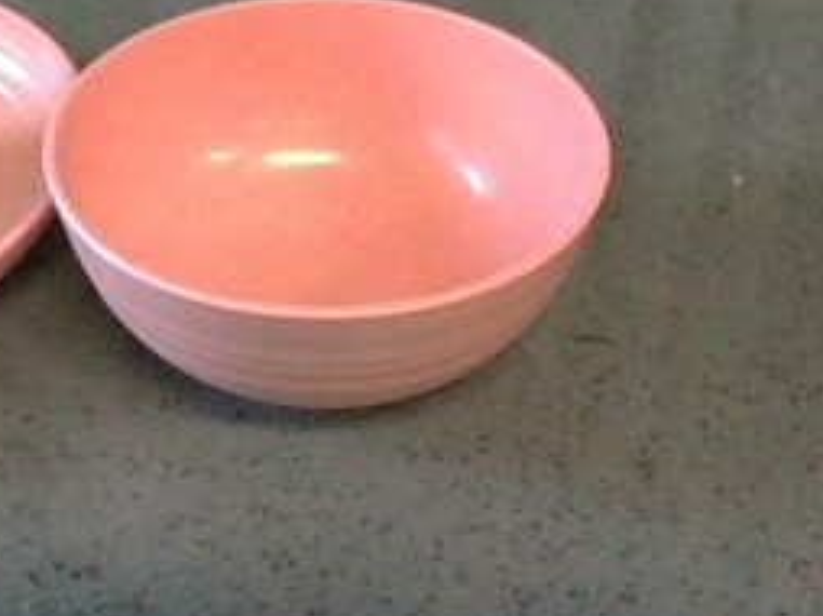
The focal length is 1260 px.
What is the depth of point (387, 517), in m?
0.280
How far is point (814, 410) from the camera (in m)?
0.306
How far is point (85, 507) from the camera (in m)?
0.281
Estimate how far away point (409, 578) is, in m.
0.266
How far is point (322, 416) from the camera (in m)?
0.300
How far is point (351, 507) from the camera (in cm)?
28.2
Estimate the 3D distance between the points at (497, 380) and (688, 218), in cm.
9.8
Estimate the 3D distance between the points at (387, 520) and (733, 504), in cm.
7.8
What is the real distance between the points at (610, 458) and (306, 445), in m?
0.071
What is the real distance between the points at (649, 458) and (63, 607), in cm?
13.7
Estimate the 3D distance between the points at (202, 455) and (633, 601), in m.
0.099
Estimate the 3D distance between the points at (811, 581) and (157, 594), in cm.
13.8
